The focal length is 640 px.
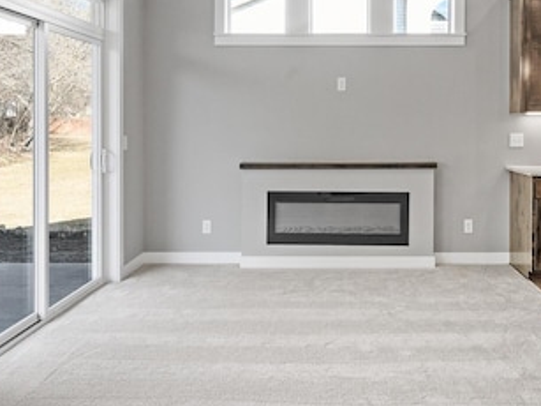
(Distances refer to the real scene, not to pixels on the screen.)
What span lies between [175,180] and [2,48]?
244cm

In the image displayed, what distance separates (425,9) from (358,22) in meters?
0.62

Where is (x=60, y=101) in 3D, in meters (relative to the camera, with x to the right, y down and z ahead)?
(-1.39, -0.69, 4.42)

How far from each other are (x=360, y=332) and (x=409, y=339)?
31 cm

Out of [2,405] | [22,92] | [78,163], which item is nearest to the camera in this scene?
[2,405]

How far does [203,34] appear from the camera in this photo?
577cm

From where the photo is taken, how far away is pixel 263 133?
5799 mm

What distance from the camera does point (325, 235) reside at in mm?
5674

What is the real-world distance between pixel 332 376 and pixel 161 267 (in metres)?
2.90

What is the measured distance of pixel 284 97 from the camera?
18.8 ft

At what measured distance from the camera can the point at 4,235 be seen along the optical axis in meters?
3.87

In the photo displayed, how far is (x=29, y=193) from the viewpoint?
4.07m

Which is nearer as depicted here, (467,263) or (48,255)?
(48,255)

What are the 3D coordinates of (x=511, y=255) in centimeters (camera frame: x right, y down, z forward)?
(216, 47, 558)

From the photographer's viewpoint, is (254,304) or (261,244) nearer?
(254,304)

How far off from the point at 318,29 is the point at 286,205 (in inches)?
64.0

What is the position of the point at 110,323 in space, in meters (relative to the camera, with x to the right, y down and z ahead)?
(-0.99, 0.74, 4.25)

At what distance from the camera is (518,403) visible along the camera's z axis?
287 centimetres

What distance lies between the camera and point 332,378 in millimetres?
3246

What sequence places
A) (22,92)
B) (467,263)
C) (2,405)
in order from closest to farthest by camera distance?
(2,405) < (22,92) < (467,263)

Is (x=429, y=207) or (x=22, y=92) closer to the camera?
(x=22, y=92)

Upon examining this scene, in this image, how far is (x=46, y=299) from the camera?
170 inches

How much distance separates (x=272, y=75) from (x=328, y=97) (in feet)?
1.81
